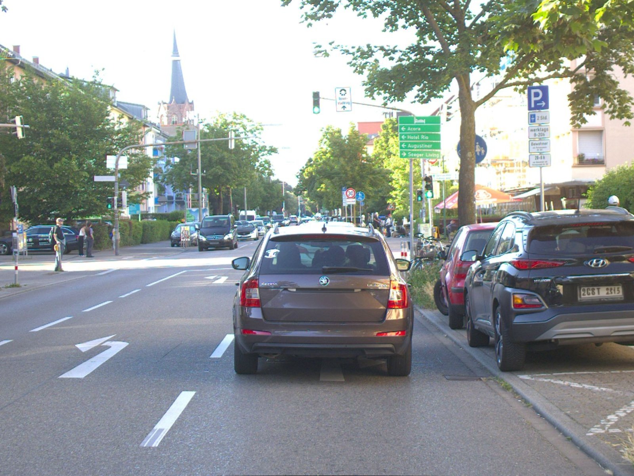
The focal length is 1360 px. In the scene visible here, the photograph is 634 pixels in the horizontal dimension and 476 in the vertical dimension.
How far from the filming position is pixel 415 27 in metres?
26.1

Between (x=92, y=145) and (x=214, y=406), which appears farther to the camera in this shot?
(x=92, y=145)

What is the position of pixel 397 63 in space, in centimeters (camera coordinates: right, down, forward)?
(165, -354, 2774)

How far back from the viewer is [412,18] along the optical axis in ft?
87.0

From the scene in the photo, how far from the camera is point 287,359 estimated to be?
40.5 feet

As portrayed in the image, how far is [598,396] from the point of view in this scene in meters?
11.6

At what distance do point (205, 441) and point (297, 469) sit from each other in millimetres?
1236

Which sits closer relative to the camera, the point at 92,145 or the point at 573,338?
the point at 573,338

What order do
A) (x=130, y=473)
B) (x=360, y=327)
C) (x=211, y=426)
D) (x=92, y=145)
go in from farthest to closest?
(x=92, y=145)
(x=360, y=327)
(x=211, y=426)
(x=130, y=473)

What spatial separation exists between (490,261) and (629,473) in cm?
732

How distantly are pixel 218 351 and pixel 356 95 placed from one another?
34.6 m

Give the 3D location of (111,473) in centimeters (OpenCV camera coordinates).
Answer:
(-123, 140, 813)

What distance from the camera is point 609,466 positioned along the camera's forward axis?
856cm

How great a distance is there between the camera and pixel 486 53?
21.9m

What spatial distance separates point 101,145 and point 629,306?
6193 cm

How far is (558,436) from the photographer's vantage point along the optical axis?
981cm

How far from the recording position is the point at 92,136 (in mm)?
74985

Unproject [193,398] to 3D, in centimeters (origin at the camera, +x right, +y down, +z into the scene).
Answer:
(-104, 135, 1151)

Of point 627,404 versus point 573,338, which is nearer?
point 627,404

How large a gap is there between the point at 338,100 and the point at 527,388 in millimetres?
37514

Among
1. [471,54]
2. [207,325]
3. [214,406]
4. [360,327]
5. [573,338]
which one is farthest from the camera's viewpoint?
[471,54]

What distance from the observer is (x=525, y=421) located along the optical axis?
34.2 feet

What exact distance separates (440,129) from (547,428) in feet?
73.3
